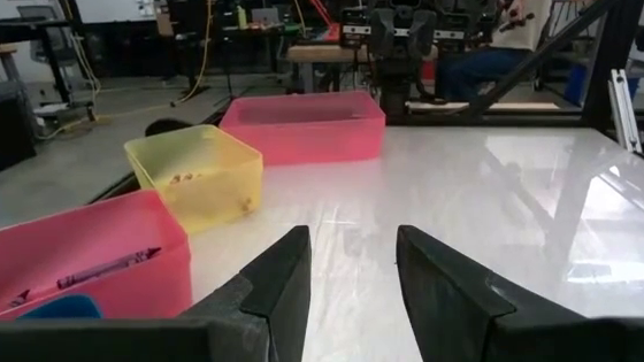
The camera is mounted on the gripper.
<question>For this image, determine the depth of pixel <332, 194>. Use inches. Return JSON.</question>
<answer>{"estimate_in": 19.2}</answer>
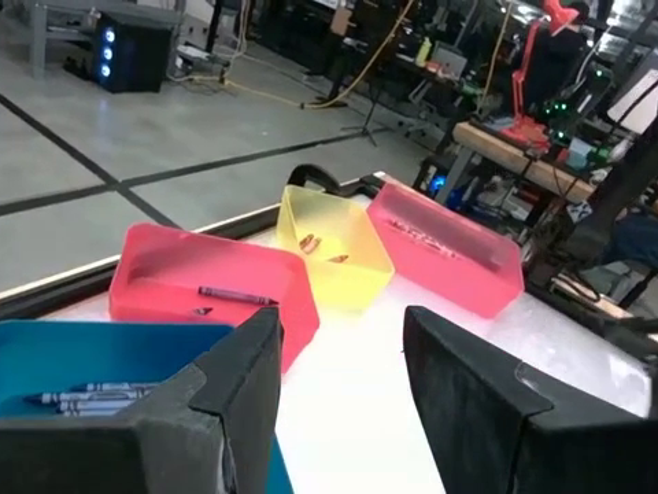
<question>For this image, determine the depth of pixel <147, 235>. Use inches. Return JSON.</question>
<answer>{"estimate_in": 17.3}</answer>
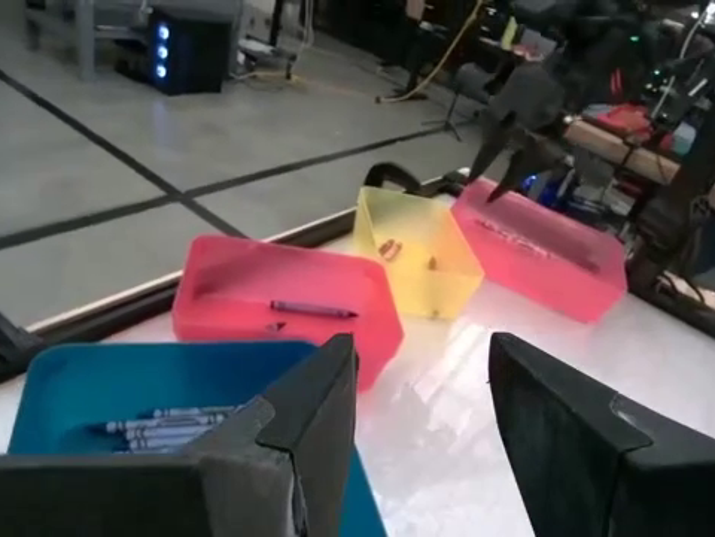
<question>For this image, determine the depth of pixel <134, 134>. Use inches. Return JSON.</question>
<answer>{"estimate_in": 92.3}</answer>
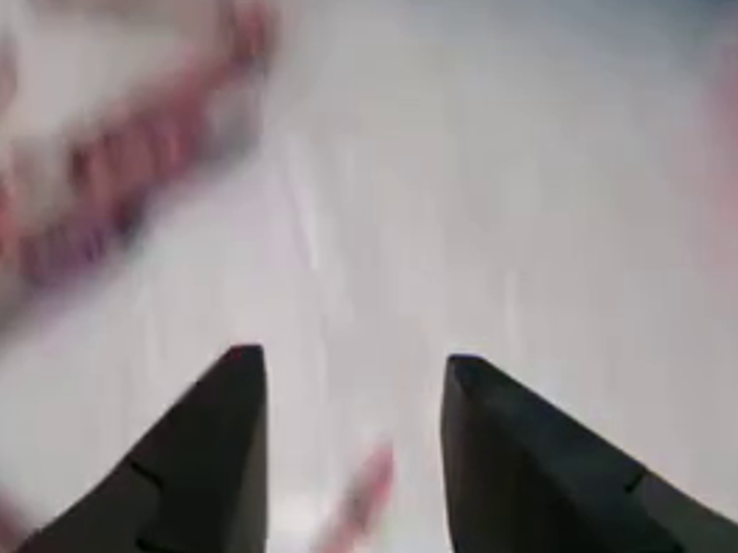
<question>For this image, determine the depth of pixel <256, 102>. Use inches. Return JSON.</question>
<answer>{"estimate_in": 12.5}</answer>
